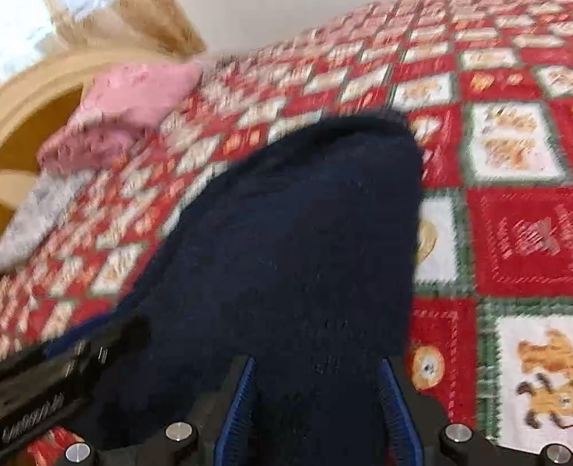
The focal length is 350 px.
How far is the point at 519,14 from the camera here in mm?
538

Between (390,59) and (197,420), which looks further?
(390,59)

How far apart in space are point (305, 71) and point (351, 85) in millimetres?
241

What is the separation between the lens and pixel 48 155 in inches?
40.43

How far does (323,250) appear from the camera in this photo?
181mm

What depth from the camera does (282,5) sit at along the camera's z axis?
5.690ft

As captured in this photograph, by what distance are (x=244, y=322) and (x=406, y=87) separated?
0.387 m

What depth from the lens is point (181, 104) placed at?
3.695 ft

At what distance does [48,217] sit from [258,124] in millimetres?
769

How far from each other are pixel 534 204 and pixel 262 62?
1.068m

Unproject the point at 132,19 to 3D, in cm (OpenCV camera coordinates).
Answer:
(-81.1, -112.9, 145.1)

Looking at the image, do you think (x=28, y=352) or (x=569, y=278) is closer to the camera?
(x=569, y=278)

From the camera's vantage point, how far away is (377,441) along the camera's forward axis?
0.392 ft

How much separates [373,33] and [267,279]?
838 mm

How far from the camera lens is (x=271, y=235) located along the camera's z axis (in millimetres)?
204

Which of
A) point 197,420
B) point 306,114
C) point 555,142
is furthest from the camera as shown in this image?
point 306,114

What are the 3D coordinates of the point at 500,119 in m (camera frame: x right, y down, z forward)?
(0.202, -0.116, 0.280)

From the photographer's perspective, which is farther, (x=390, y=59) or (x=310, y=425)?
(x=390, y=59)

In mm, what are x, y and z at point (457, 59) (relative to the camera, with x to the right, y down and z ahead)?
(238, -260, 422)

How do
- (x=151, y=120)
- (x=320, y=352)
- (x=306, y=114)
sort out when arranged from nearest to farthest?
(x=320, y=352) < (x=306, y=114) < (x=151, y=120)

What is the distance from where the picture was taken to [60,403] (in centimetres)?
10.6

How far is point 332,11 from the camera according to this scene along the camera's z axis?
5.623 ft

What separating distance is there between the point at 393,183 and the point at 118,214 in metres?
0.531
